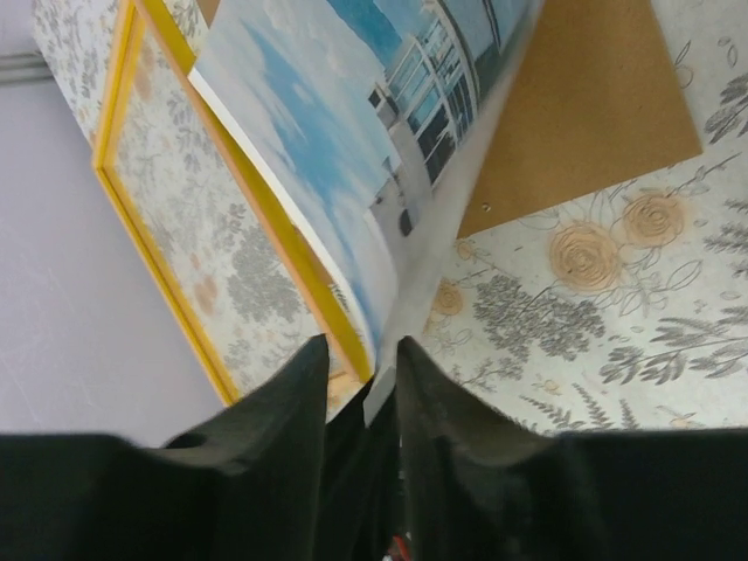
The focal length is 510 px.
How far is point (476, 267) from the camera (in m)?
0.329
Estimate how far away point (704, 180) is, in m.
0.223
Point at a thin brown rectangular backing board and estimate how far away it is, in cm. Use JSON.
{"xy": [595, 127], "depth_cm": 24.3}
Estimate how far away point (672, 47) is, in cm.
21.2
